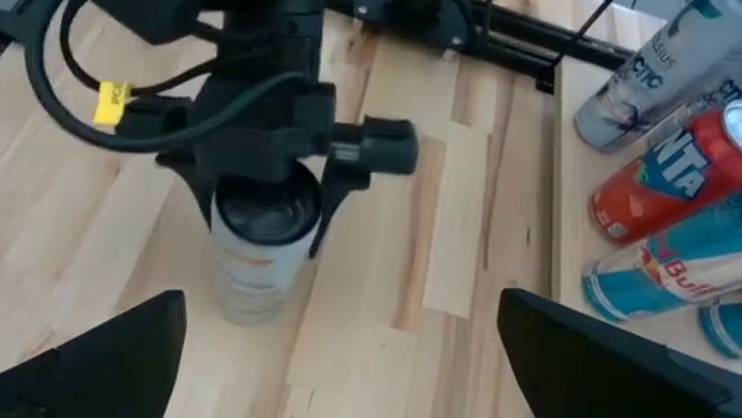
Suppose the blue can at x=736, y=316 gets towed away from the white can at x=266, y=214. Which side of the blue can at x=736, y=316 is at the front, left or right?
right
If this photo were rotated 180 degrees, which side would the blue can at x=736, y=316 be on, left or right?
left
With scissors working up from the picture's bottom, which of the white can at x=266, y=214 or the blue can at x=736, y=316 do they reach first?
the blue can
